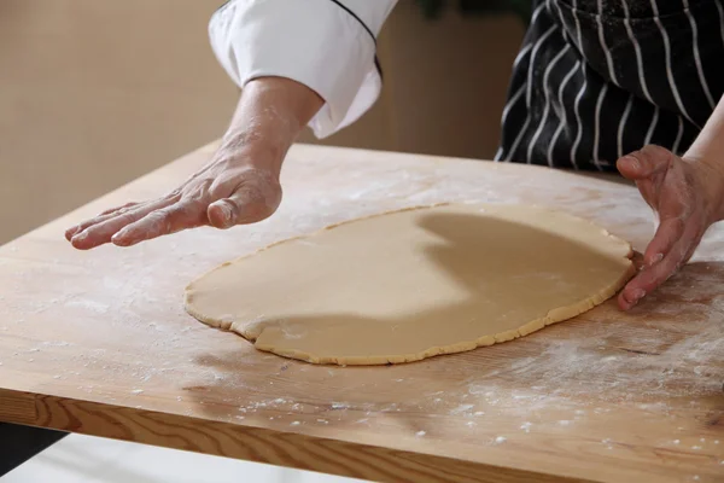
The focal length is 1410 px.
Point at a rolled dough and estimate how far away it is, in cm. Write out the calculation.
Pixel: (414, 284)
Opposite edges: (190, 309), (628, 259)
Size in the image = sqrt((628 - 190)^2 + (309 - 259)^2) = 441 px
Physical size: about 42.0 cm
Depth = focal length * physical size / size in the image = 1410 * 42.0 / 441 = 134.3 cm
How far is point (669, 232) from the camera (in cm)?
130.1
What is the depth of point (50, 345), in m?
1.267
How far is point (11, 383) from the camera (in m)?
1.202
